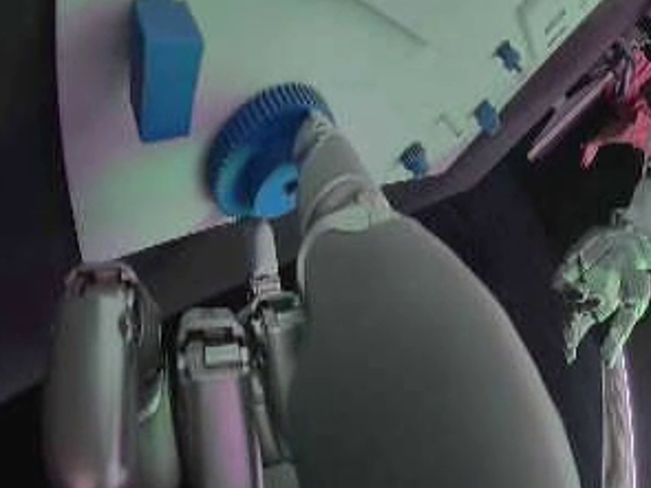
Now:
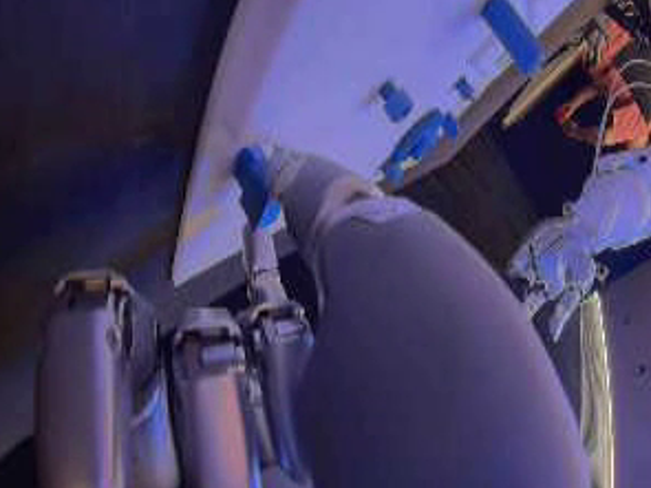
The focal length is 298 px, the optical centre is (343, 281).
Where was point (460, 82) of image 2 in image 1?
[502, 48]
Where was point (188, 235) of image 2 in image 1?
[85, 173]
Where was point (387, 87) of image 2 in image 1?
out of view
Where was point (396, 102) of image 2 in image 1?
out of view
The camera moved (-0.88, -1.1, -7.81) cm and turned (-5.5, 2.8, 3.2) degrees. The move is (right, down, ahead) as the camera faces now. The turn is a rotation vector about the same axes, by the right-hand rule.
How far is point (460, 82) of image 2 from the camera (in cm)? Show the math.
In image 1: (502, 48)
Lens distortion: too large to triangulate
Depth by eye ≈ 24.4 cm
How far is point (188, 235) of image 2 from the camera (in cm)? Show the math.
In image 1: (85, 173)
Lens distortion: too large to triangulate
Depth by eye ≈ 14.6 cm
